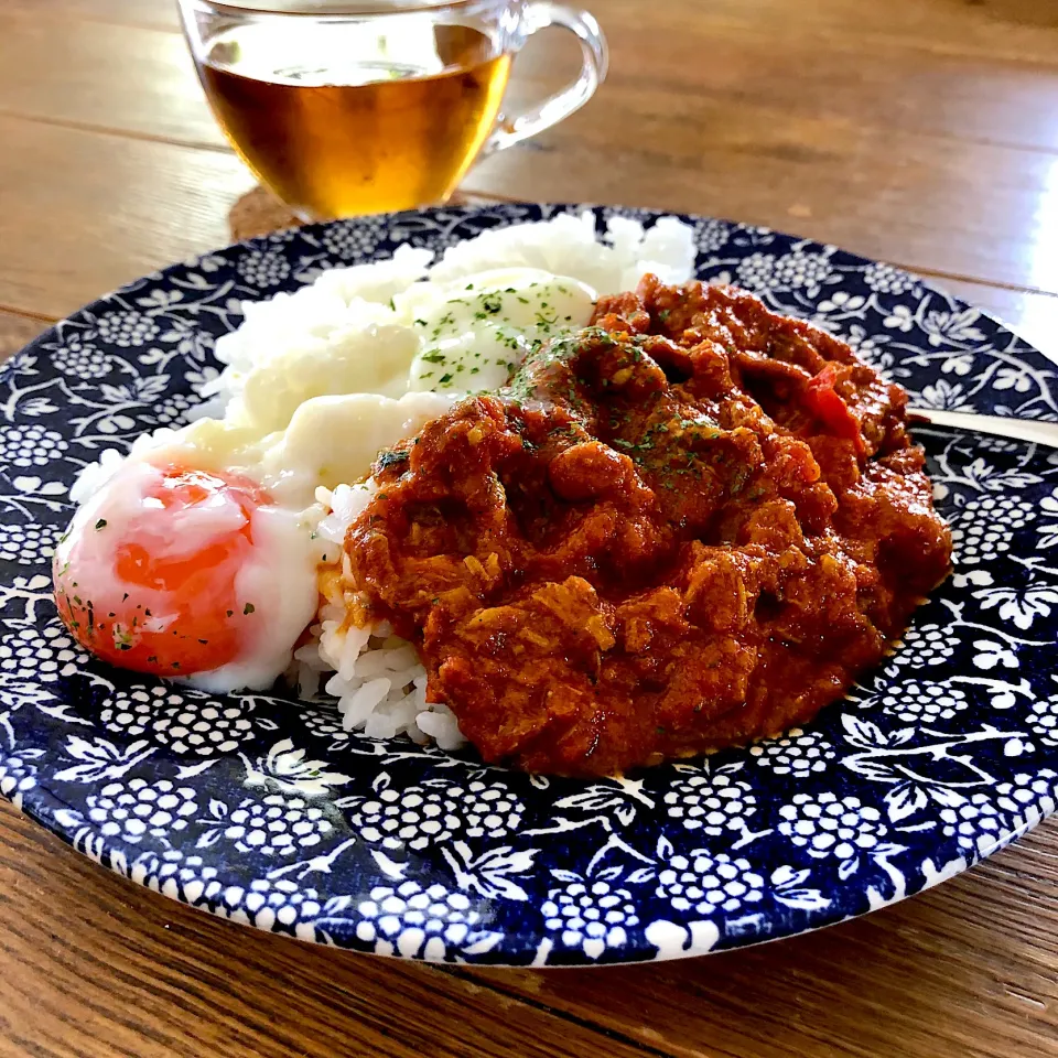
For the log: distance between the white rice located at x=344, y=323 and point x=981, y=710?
Going straight from the white rice located at x=344, y=323 to point x=981, y=710 covers 6.9 in.
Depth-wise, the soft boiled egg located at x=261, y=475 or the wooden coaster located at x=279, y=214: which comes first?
Checking the soft boiled egg located at x=261, y=475 against the wooden coaster located at x=279, y=214, the one with less depth is the soft boiled egg.
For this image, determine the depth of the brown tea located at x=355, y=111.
The distance between the lens and the brown tea located at x=355, y=111 is 17.5 in.
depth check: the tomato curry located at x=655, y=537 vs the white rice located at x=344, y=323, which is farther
From the camera's viewpoint, the farther of the tomato curry located at x=655, y=537 and the white rice located at x=344, y=323 is the white rice.
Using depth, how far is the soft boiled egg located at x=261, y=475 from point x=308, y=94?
A string stretched from the soft boiled egg located at x=261, y=475 to point x=308, y=94 would measure 5.0 in.
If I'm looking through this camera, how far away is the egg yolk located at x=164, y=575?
The egg yolk located at x=164, y=575 lies at roughly 13.3 in from the camera.
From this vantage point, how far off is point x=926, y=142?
Relative to the camera, point x=926, y=142 sits at a depth of 22.7 in.
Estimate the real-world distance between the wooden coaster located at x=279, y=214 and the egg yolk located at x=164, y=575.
The actual distance between the wooden coaster located at x=279, y=214 and the egg yolk located at x=164, y=575 is close to 8.6 in.
